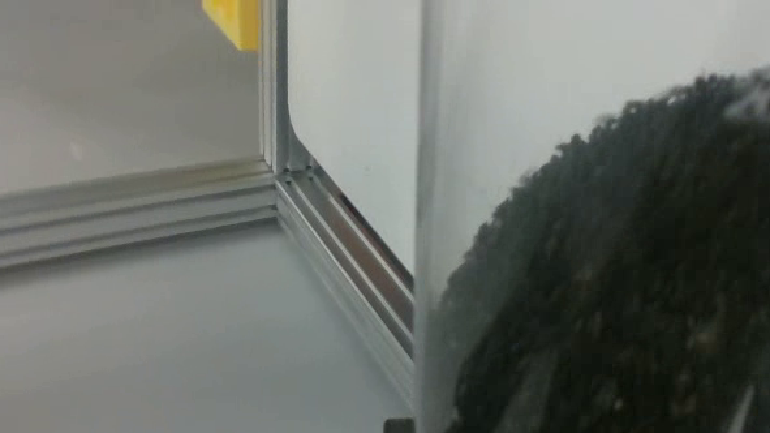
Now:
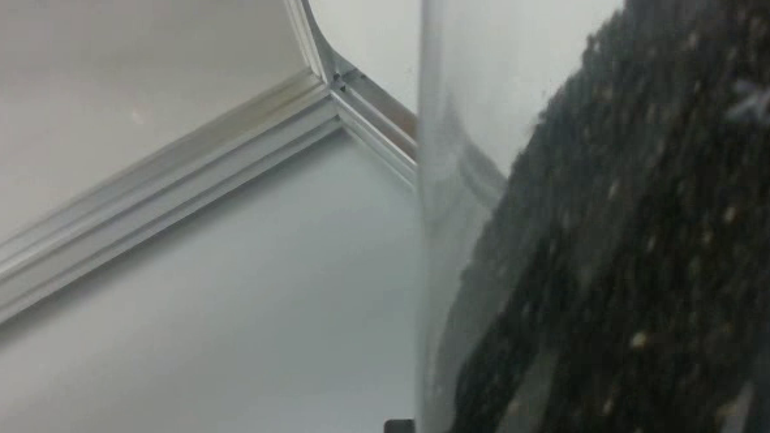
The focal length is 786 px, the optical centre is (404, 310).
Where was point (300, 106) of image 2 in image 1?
[243, 184]
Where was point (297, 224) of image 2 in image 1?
[206, 288]
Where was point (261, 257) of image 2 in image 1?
[160, 307]
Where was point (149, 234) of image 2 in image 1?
[52, 254]
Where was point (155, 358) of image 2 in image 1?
[16, 372]
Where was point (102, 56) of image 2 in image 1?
[60, 86]
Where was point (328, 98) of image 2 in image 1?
[272, 187]
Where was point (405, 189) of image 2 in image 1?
[320, 287]
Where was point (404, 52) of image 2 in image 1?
[367, 151]
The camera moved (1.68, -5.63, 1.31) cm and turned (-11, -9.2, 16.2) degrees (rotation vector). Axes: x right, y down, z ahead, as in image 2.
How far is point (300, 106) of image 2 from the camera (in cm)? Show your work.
Same point in image 1: (243, 184)
Lens distortion: small
With the camera's turn undone = (243, 184) rotated by (11, 9.2, -16.2) degrees = (315, 63)
Parallax in y = 63 - 106 = -43 px
Pixels from centre = 63 - 310 = -247 px
Depth = (focal length * move down - pixels from centre * move ahead) / parallax = (786 * (-5.63) - (-247) * 1.31) / (-43) = (-4425.18 - (-323.57)) / (-43) = -4101.61 / (-43) = 95.4 cm
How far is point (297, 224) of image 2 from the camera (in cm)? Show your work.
Same point in image 1: (206, 288)
Lens distortion: small
With the camera's turn undone = (206, 288) rotated by (11, 9.2, -16.2) degrees = (313, 177)
Parallax in y = 177 - 224 = -47 px
Pixels from centre = 177 - 310 = -133 px
Depth = (focal length * move down - pixels from centre * move ahead) / parallax = (786 * (-5.63) - (-133) * 1.31) / (-47) = (-4425.18 - (-174.23)) / (-47) = -4250.95 / (-47) = 90.4 cm
